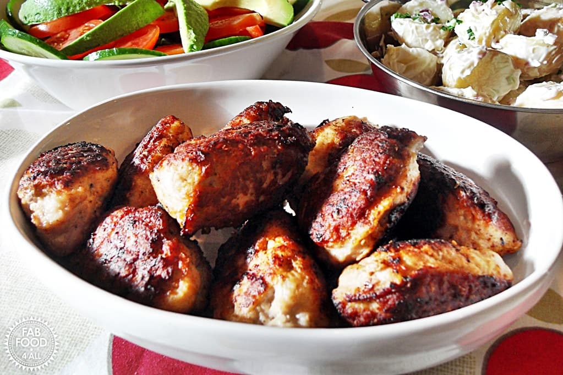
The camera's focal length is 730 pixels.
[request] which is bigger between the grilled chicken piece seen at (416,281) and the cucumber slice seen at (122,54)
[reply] The grilled chicken piece comes out bigger.
